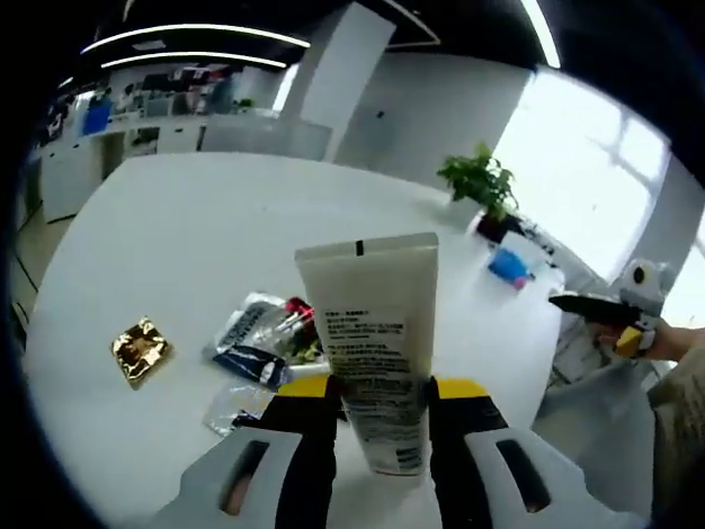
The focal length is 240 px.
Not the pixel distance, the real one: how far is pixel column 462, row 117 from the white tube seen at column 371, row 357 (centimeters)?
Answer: roughly 277.7 centimeters
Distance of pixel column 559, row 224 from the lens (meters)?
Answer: roughly 1.557 meters
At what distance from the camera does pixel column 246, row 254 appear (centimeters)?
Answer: roughly 33.3 centimeters
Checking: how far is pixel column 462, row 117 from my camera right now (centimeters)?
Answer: roughly 202.1 centimeters
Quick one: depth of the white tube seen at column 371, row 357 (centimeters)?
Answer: roughly 9.2 centimeters
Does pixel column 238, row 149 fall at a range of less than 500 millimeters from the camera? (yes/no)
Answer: no
